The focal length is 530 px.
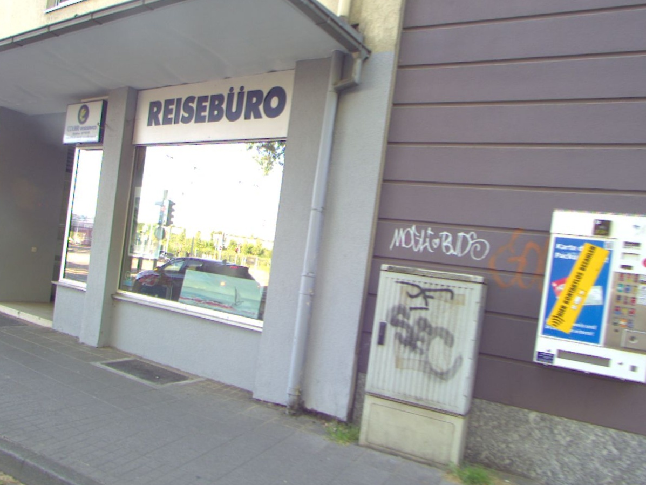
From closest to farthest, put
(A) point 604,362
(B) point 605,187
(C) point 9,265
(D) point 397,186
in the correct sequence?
(A) point 604,362
(B) point 605,187
(D) point 397,186
(C) point 9,265

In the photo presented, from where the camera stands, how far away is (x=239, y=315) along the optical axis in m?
5.61

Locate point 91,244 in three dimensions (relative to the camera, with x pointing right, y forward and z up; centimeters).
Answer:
(-311, 697, -3)

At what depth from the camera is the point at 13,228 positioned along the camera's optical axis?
8679 mm

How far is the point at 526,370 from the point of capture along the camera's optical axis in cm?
399

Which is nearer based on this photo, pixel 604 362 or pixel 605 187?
pixel 604 362

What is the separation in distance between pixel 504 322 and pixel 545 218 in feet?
2.62

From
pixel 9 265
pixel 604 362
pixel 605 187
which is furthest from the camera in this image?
pixel 9 265

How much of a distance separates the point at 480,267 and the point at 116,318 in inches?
177

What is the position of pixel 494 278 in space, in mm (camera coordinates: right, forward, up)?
(1306, 4162, -268)

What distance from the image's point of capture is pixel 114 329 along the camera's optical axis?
6483mm

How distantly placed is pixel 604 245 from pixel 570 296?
0.38 m

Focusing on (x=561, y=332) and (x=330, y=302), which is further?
(x=330, y=302)

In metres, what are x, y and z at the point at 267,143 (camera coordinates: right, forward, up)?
(-0.60, 5.71, 1.00)

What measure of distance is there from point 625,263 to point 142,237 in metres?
5.08

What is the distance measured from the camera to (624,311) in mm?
3546

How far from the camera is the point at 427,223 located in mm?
4404

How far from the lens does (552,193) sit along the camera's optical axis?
13.3 ft

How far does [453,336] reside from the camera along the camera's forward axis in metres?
3.91

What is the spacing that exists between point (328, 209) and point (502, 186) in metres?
1.43

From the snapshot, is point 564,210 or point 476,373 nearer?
point 564,210

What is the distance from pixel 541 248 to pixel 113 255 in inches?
193

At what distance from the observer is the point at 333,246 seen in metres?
4.68
